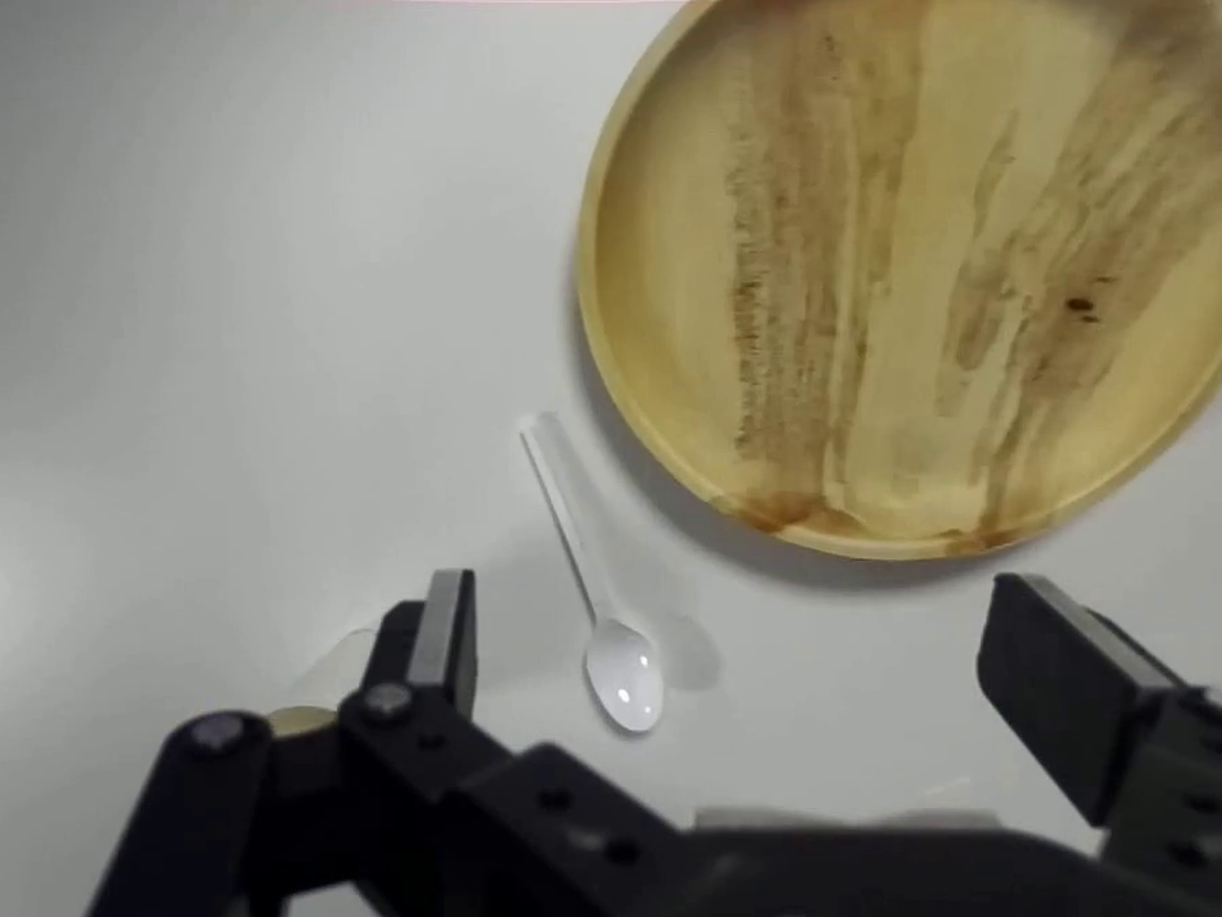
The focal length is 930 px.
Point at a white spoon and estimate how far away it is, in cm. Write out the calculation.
Location: (625, 670)
Opposite edges: (554, 415), (640, 730)
Apparent size = sqrt((640 - 554)^2 + (730 - 415)^2) = 327 px
Physical size: about 16.8 cm
Depth = focal length * physical size / apparent size = 930 * 16.8 / 327 = 47.8 cm
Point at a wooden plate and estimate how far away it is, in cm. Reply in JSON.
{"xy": [933, 220], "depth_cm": 37.6}
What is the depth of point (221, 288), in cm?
45.4
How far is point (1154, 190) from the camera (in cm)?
35.5
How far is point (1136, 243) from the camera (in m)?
0.364
